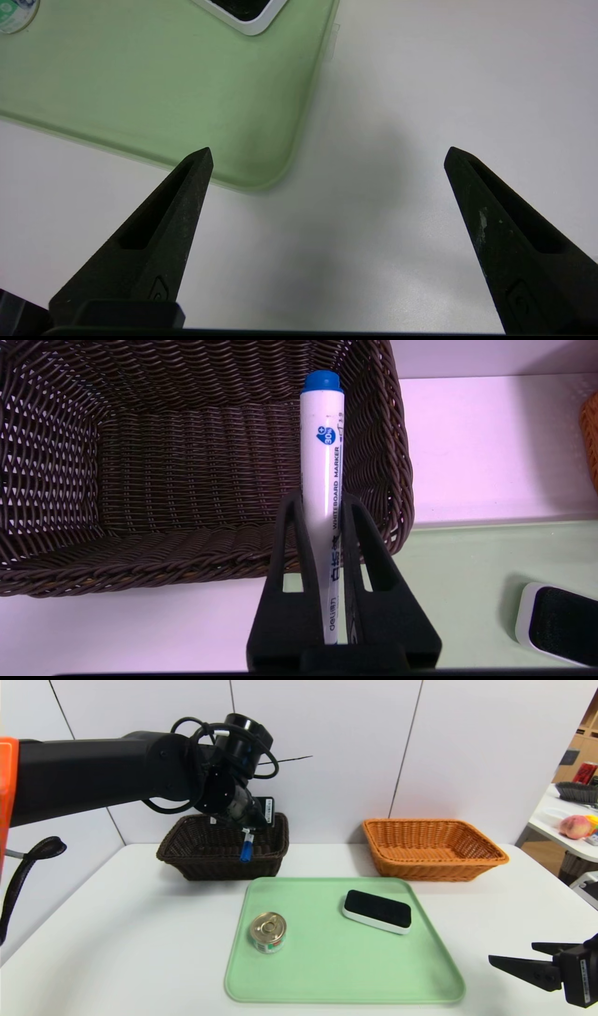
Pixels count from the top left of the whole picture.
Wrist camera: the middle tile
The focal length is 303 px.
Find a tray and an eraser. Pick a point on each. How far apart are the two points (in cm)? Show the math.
Tray: pixel (467, 559), depth ≈ 29.1 cm
Eraser: pixel (558, 620), depth ≈ 25.3 cm
Gap in the image plane ≈ 7.1 cm
Depth gap = 29.1 - 25.3 = 3.8 cm
Total distance = √(gap in the image plane² + depth gap²) = √(7.1² + 3.8²) = 8.1 cm
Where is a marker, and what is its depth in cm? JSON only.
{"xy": [322, 479], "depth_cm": 12.2}
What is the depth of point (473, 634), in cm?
27.7
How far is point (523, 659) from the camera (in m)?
0.273
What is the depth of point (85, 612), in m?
0.283
